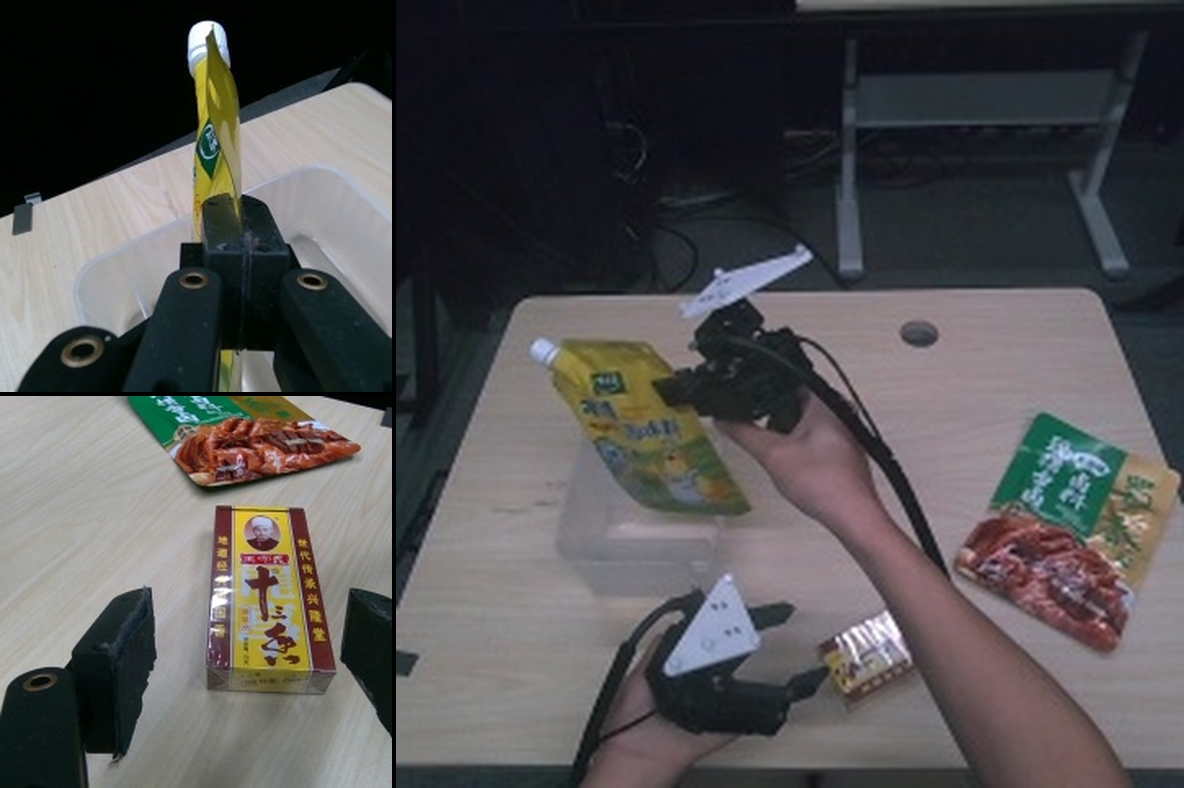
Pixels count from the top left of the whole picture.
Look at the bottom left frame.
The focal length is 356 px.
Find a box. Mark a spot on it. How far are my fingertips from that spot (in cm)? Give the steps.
Where the fingertips would meet: pixel (249, 615), depth ≈ 11.4 cm
Box: pixel (270, 600), depth ≈ 18.2 cm
Ahead = object depth - fingertip depth = 18.2 - 11.4 = 6.8 cm
Right of the fingertips ≈ 1.7 cm
Down from the fingertips ≈ -0.3 cm
Distance = √(ahead² + right² + down²) = √(6.8² + 1.7² + (-0.3)²) = 7.0 cm
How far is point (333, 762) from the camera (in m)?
0.16
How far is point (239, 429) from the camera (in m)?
0.33
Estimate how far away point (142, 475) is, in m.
0.30
